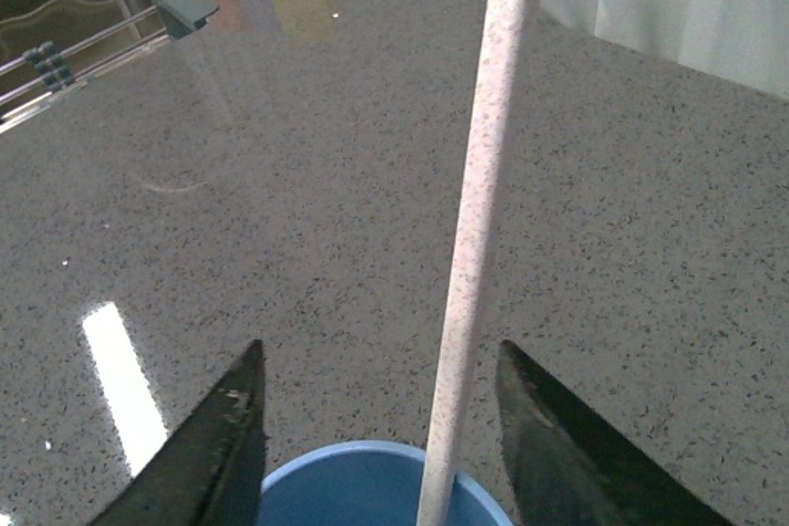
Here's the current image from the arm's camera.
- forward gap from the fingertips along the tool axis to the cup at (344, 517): 1.2 inches
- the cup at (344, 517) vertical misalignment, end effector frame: 3.4 inches down
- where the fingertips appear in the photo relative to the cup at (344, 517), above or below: above
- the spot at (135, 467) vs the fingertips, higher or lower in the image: lower
